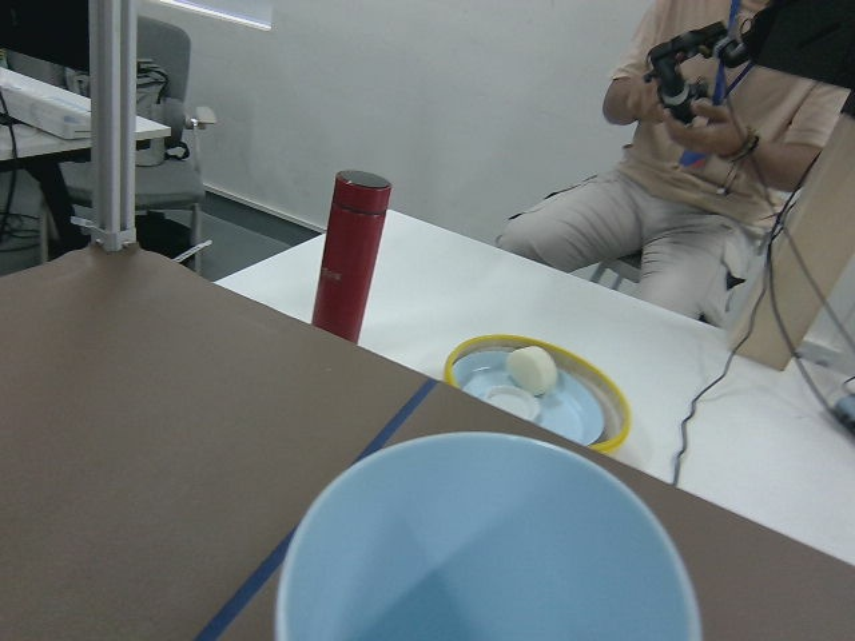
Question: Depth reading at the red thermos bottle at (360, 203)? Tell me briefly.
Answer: I'd say 0.687 meters.

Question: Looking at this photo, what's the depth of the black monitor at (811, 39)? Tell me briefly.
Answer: Maybe 0.874 meters.

